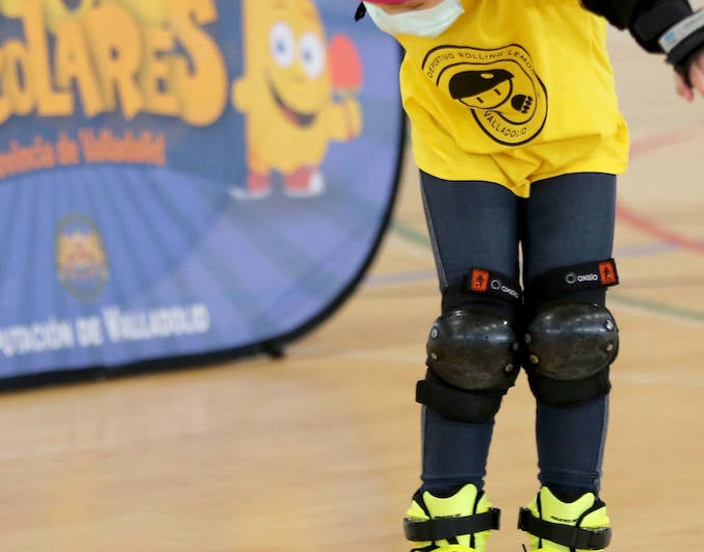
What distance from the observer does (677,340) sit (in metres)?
11.3

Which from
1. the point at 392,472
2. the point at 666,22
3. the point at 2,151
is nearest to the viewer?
the point at 666,22

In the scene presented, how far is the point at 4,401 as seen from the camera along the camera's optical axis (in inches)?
415

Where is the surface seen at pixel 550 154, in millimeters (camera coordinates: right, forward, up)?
(264, 6712, 162)

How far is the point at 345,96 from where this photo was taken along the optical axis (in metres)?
11.7

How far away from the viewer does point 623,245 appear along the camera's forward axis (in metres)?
13.4

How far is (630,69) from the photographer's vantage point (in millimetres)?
20879

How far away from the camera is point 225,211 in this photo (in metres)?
11.4

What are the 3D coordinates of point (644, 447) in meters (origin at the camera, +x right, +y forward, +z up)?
(0.55, 9.43, -0.32)

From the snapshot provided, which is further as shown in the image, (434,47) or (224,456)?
(224,456)

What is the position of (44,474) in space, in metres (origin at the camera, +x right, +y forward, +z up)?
(-0.57, 9.26, -0.37)

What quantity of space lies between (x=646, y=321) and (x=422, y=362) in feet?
2.78

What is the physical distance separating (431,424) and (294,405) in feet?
11.9

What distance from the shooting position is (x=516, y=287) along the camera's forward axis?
6724mm

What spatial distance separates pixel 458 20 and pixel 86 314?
428cm

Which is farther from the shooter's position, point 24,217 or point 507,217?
point 24,217

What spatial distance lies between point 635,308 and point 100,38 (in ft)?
5.27

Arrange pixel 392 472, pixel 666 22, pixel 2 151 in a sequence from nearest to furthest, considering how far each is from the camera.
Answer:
1. pixel 666 22
2. pixel 392 472
3. pixel 2 151

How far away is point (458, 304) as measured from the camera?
6.65 meters

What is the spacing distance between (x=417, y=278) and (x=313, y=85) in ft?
4.60

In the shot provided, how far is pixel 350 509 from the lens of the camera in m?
8.67

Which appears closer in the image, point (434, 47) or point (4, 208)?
point (434, 47)

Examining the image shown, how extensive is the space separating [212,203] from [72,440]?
1587 millimetres
